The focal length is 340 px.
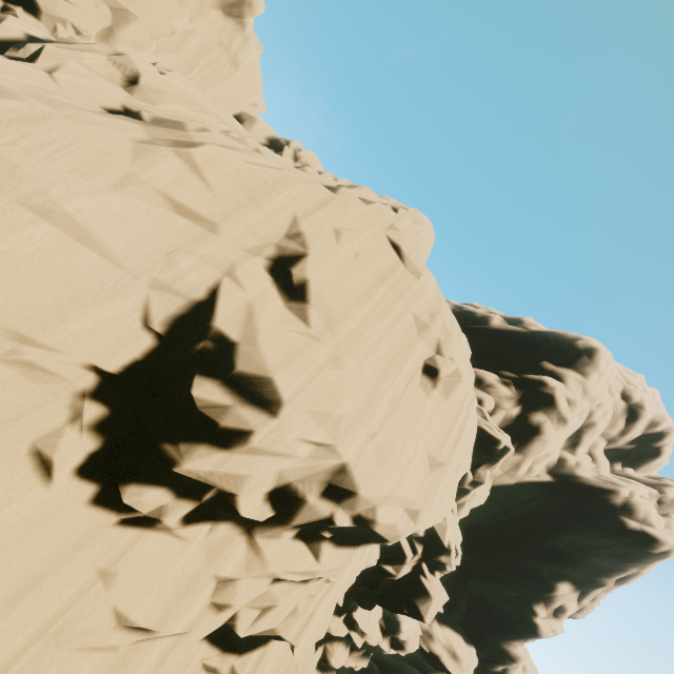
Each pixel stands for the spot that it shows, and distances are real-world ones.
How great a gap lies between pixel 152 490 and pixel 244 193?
6.56 metres

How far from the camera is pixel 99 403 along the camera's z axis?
21.6 feet

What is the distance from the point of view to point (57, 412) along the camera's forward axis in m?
6.27

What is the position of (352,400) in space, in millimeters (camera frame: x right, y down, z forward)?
(365, 1523, 8055)

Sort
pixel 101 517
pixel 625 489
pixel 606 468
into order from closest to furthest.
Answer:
pixel 101 517, pixel 625 489, pixel 606 468

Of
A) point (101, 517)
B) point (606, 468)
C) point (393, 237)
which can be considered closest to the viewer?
point (101, 517)

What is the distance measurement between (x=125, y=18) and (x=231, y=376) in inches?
1052

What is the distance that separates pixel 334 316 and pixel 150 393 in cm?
463

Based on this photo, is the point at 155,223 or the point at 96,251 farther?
the point at 155,223

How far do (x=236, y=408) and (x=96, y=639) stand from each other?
15.3 ft

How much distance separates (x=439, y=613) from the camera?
95.7ft

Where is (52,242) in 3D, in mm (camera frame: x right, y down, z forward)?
(-4950, -1638, 5855)

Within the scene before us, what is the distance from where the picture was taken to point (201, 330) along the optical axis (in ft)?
24.4

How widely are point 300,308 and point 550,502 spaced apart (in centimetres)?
2959

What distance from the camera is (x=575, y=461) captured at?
2689 centimetres

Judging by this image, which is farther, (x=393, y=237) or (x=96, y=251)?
(x=393, y=237)

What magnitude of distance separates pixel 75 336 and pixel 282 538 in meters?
6.37

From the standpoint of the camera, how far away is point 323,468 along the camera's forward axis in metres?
7.71

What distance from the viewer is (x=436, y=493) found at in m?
9.98

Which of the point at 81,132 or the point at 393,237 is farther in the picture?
the point at 393,237

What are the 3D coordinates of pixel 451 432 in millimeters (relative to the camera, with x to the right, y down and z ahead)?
(3759, 3135, 11086)

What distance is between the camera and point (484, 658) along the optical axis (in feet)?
103

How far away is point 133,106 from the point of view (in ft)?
31.6
